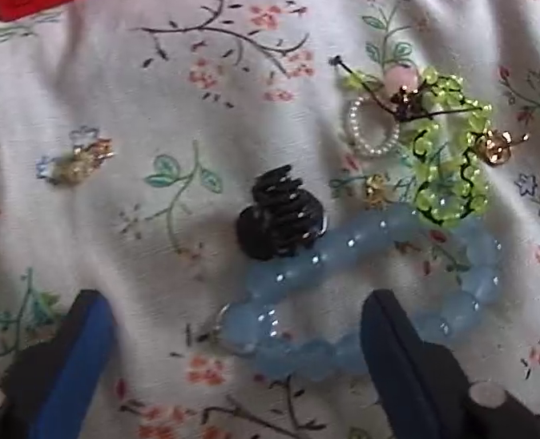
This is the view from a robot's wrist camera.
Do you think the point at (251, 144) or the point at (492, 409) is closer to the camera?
The point at (492, 409).
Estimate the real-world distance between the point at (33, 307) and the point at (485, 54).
0.176 m.
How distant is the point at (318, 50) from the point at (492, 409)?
0.123 m.
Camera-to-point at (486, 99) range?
0.163 m.
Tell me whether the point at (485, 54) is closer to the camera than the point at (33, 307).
No.
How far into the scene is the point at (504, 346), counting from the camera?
0.133 m.
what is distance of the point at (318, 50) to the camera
0.157 m.
